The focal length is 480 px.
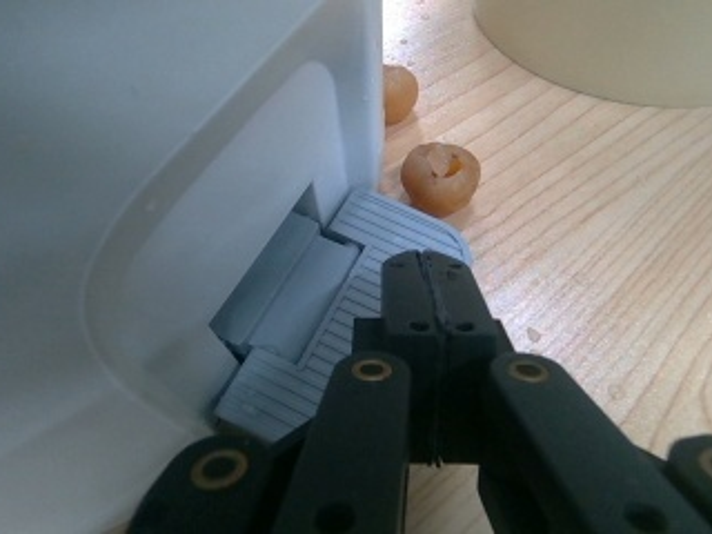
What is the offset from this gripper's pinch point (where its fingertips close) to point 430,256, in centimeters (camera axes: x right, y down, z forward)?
(0.1, -1.0, -1.7)

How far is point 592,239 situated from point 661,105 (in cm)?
6.3

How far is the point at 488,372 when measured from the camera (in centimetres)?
7.0

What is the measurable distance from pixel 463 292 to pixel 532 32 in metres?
0.125

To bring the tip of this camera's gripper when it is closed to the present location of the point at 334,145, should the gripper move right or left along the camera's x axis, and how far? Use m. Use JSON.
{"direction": "left", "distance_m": 0.018}

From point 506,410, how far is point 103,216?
0.057 m

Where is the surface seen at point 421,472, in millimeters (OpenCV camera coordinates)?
(14, 45, 104)

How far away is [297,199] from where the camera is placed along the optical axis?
0.103 metres

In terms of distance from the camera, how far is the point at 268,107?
0.080 metres

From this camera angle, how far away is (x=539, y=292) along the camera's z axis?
12.8cm

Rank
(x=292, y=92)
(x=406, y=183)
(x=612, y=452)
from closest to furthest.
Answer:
(x=612, y=452)
(x=292, y=92)
(x=406, y=183)

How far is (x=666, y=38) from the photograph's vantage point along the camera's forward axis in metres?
0.141

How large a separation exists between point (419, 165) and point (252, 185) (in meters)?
0.063

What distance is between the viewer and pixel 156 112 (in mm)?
62

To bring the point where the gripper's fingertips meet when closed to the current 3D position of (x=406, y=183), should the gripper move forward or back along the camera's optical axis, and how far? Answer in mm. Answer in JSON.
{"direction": "forward", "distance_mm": 26}

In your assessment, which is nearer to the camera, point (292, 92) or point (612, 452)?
point (612, 452)

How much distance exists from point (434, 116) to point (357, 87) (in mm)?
71

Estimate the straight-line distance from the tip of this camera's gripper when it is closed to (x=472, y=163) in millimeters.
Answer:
47

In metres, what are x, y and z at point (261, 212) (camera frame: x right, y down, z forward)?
(-0.018, -0.011, 0.094)

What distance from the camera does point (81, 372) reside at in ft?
0.226

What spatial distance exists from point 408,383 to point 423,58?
15.5 cm

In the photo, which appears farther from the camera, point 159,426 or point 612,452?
point 159,426

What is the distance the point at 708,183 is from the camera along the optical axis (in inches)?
5.53

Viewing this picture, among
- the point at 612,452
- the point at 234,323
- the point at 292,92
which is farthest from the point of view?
the point at 234,323

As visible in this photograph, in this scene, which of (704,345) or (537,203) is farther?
(537,203)

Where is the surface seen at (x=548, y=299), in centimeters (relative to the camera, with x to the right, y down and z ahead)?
(5.1, 0.9, 12.7)

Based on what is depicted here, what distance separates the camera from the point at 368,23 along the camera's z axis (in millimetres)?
94
